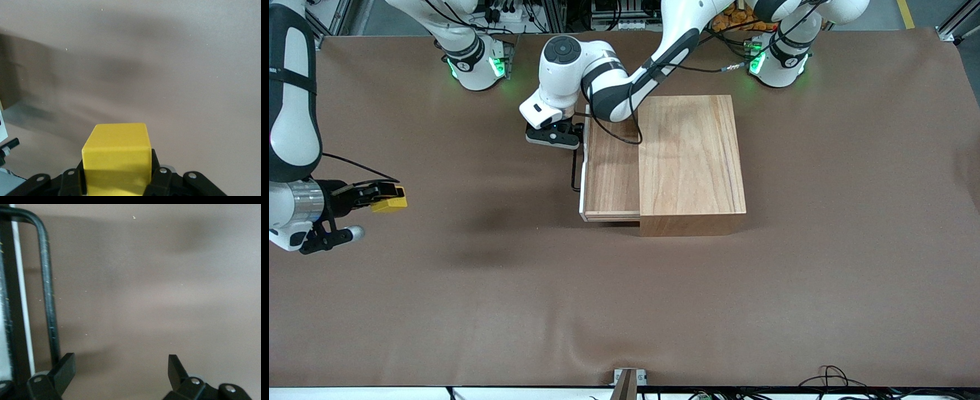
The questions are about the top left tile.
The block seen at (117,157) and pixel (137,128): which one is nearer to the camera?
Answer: The block seen at (117,157).
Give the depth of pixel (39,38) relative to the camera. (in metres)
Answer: Approx. 0.458 m.
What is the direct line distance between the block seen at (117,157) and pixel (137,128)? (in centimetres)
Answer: Approx. 3.9 cm.
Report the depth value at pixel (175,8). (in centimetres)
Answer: Approx. 33.5 cm.
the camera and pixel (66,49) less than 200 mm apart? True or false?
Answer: False.
